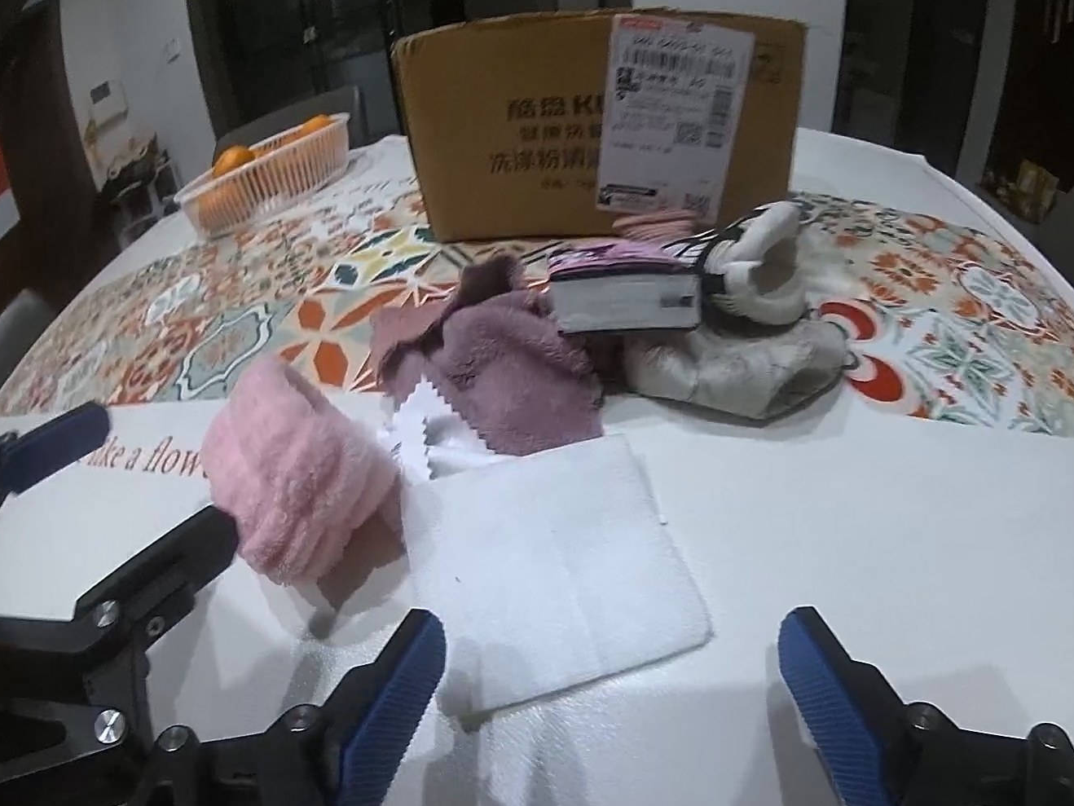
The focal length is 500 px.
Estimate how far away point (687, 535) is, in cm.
16.4
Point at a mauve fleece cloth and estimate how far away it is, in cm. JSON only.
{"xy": [491, 350], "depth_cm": 19.3}
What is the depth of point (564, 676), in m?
0.132
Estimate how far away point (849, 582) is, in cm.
15.1
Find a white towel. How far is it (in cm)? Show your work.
Position in the image: (551, 570)
Edge pixels: (419, 605), (671, 541)
Apparent span = √((671 - 419)² + (605 - 541)²) = 260 px
Actual span ≈ 8.1 cm
Depth = focal length · actual span / apparent span = 500 · 8.1 / 260 = 15.6 cm
